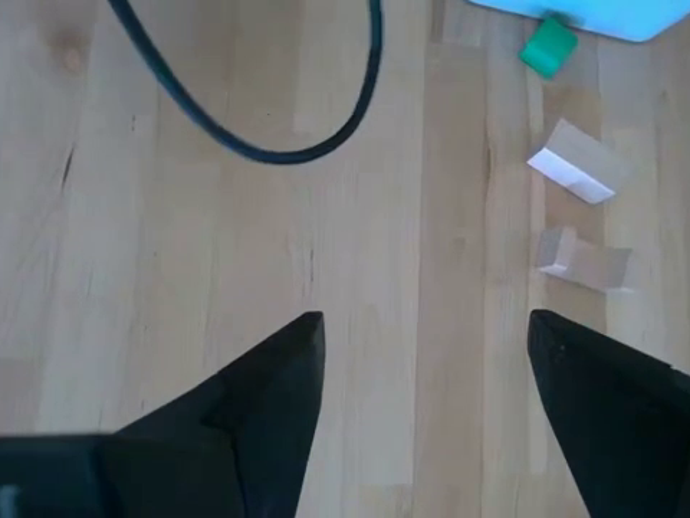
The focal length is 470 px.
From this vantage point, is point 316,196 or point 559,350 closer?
point 559,350

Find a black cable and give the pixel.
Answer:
[283, 156]

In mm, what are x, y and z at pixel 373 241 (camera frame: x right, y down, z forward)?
(20, -13, 327)

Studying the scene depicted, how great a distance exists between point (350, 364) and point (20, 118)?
0.277 metres

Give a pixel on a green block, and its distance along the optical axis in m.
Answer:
(546,46), 0.339 m

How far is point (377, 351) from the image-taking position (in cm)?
31.7

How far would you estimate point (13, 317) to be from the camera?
1.011ft

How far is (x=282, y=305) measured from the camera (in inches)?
12.50

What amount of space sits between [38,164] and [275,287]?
0.177 metres

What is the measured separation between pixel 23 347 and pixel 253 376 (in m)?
0.301

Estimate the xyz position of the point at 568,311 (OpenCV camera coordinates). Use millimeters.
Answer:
(164, 38, 328)

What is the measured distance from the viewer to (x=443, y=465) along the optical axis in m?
0.309

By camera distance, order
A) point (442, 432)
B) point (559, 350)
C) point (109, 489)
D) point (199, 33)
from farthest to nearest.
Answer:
point (199, 33), point (442, 432), point (559, 350), point (109, 489)

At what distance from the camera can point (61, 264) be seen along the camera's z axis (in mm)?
314

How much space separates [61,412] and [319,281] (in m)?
0.180

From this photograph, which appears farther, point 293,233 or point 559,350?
point 293,233

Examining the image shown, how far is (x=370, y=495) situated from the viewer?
30.4cm

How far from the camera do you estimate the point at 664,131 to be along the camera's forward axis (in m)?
0.352

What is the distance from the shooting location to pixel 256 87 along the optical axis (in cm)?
33.8
